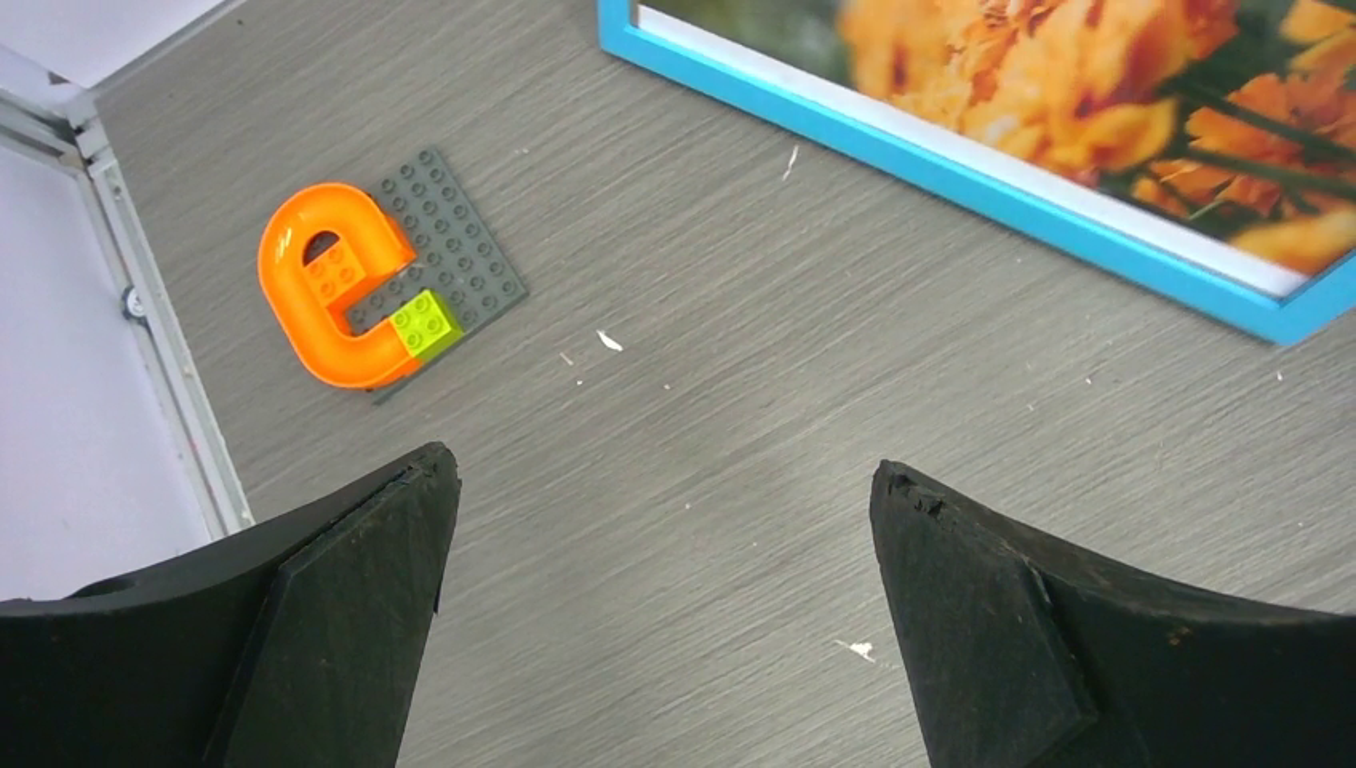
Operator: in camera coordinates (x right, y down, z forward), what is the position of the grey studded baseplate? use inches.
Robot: (-5.5, -3.0, 17.7)
